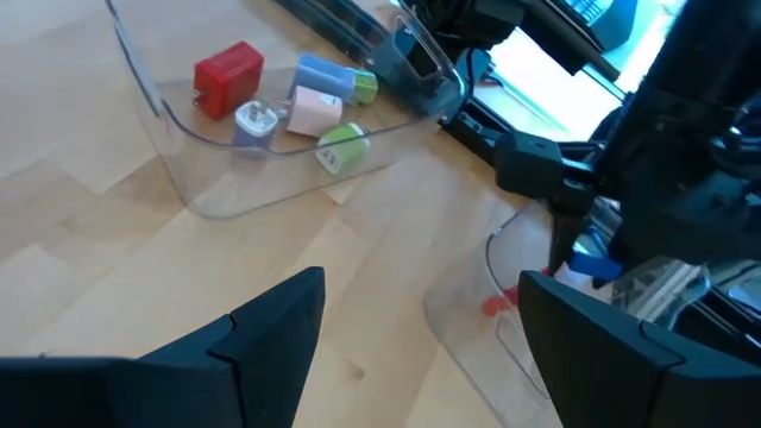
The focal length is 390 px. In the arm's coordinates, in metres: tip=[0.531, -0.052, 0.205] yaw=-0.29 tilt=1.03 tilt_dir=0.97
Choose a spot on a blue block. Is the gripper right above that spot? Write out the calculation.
Blue block: at (324, 76)
Spot straight below the gripper: (265, 399)
Gap right in the image: about -0.006 m, after correcting for the viewing angle (in raw pixels, the point is right of the landing spot)
Gap up in the image: about 0.273 m
Image right, in the arm's axes = (cos(yaw), sin(yaw)) = (cos(-0.29), sin(-0.29)) = (0.958, -0.286)
Image up, in the arm's axes = (-sin(yaw), cos(yaw)) = (0.286, 0.958)
Move = gap right * image right + gap up * image up = -0.006 * (0.958, -0.286) + 0.273 * (0.286, 0.958) = (0.072, 0.263) m
Goal = tip + move = (0.531, -0.052) + (0.072, 0.263) = (0.603, 0.211) m
Distance to move = sqrt(0.072^2 + 0.263^2) = 0.273 m
Lined up (within 0.02 m)? 0.273 >= 0.02, so no
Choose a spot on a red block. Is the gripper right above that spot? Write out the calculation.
Red block: at (228, 73)
Spot straight below the gripper: (265, 399)
Gap right in the image: about -0.084 m
Gap up in the image: about 0.234 m
Image right, in the arm's axes = (cos(yaw), sin(yaw)) = (cos(-0.29), sin(-0.29)) = (0.958, -0.286)
Image up, in the arm's axes = (-sin(yaw), cos(yaw)) = (0.286, 0.958)
Move = gap right * image right + gap up * image up = -0.084 * (0.958, -0.286) + 0.234 * (0.286, 0.958) = (-0.014, 0.248) m
Goal = tip + move = (0.531, -0.052) + (-0.014, 0.248) = (0.517, 0.196) m
Distance to move = sqrt((-0.014)^2 + 0.248^2) = 0.248 m
Lined up (within 0.02 m)? 0.248 >= 0.02, so no
